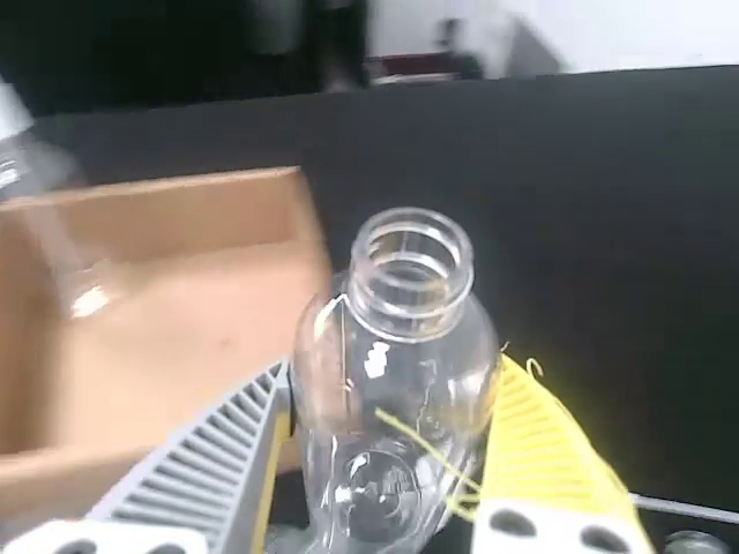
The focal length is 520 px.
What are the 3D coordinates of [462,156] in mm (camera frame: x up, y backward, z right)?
(86, -396, 80)

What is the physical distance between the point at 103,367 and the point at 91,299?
0.044 metres

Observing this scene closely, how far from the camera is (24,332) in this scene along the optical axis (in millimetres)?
272

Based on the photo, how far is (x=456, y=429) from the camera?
10.1 centimetres

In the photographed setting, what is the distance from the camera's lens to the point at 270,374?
11.5 cm

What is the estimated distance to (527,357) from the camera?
0.939 feet

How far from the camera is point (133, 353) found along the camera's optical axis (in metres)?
0.277

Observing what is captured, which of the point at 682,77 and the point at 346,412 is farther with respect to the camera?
the point at 682,77

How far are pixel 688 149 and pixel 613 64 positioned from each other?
58.8cm

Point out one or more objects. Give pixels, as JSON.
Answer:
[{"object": "clear bottle", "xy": [398, 347]}]

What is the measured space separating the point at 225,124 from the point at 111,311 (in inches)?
7.33

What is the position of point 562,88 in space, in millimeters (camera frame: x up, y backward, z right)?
(157, -456, 179)

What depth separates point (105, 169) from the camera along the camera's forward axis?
37.8 centimetres

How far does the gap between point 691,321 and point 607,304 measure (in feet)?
0.152

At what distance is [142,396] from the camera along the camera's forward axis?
26.2 centimetres

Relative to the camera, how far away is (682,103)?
0.446 metres

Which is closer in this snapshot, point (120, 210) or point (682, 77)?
point (120, 210)
